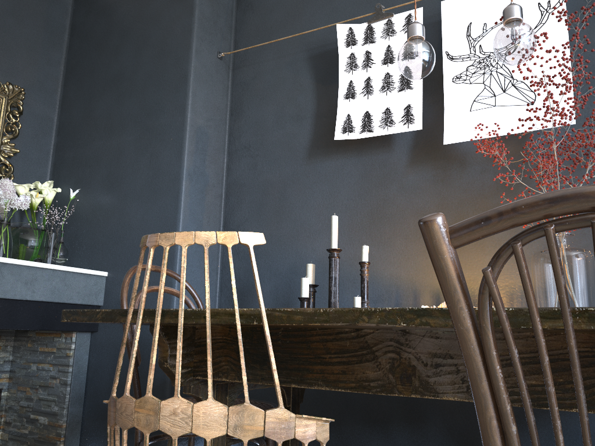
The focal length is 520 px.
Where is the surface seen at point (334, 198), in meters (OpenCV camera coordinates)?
(0.17, -0.15, 2.36)

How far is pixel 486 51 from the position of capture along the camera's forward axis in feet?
6.61

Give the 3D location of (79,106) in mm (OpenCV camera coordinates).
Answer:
(-1288, -738, 3049)

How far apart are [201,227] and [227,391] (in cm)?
125

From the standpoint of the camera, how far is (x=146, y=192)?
2599 millimetres

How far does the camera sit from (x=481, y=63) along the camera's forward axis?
2.02 meters

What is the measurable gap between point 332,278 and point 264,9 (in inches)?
66.5

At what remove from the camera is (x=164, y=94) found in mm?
2668

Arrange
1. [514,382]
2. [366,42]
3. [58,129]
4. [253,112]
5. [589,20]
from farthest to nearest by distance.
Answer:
[58,129] > [253,112] > [366,42] > [589,20] > [514,382]

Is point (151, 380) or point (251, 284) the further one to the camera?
point (251, 284)

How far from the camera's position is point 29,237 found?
262cm

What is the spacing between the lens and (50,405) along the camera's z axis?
99.0 inches

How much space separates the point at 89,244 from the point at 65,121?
2.80 ft

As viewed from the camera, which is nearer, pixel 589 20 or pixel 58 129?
pixel 589 20

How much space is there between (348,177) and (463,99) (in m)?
0.60

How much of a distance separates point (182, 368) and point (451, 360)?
66cm

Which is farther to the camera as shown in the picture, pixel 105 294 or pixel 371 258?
pixel 105 294

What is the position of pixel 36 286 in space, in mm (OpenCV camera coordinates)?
(-1175, 250, 2323)

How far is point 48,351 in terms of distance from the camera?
260 cm

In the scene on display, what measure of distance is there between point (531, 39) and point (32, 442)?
273 cm

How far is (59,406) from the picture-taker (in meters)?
2.48

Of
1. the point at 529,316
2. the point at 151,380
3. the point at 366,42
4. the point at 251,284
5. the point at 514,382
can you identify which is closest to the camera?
the point at 529,316

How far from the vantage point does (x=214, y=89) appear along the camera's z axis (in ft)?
8.96
